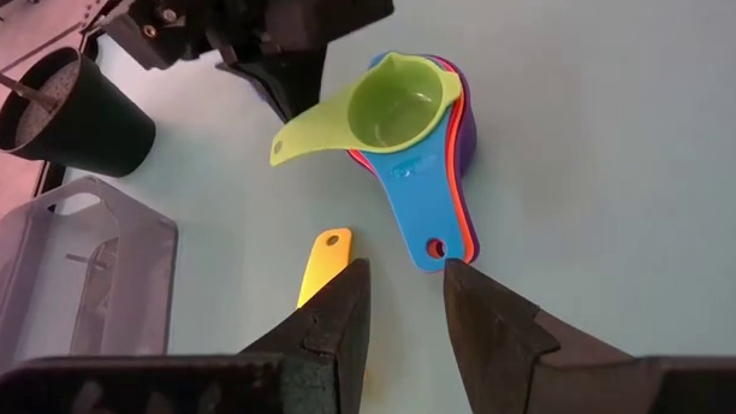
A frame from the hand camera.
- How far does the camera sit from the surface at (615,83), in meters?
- The surface at (615,83) sits about 0.244 m away.
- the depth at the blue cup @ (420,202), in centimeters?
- Roughly 20.6 cm.
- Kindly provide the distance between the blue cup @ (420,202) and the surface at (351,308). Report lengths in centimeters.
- About 13.8 cm apart.
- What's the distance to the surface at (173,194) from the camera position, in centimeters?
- Roughly 38.6 cm from the viewpoint.
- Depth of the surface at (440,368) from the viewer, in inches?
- 9.0 in from the camera.
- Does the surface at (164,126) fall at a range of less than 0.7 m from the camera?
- yes
